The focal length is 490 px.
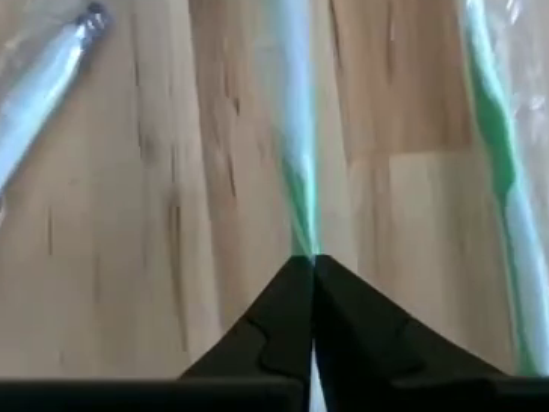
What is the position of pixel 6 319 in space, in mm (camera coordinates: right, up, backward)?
(-75, -32, -136)

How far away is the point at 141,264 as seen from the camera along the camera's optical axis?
0.465 feet

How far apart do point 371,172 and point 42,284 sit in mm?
102

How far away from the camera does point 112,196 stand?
141 millimetres

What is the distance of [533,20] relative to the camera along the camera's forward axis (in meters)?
0.162

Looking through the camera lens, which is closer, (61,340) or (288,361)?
(288,361)

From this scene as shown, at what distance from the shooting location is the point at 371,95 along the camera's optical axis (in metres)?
0.153

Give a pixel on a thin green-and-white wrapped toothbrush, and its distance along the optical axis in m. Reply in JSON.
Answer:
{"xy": [290, 98], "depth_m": 0.149}

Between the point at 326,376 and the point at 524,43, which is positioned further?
the point at 524,43

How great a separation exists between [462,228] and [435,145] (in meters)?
0.028

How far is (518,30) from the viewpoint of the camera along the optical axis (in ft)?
0.529

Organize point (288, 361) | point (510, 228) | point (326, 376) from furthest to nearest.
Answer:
point (510, 228)
point (326, 376)
point (288, 361)

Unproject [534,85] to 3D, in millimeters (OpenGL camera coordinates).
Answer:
(87, 40, -161)

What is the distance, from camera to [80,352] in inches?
5.45

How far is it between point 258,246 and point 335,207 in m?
0.027

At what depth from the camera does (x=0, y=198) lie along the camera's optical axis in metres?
0.136

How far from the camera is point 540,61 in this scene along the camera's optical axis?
0.532 ft
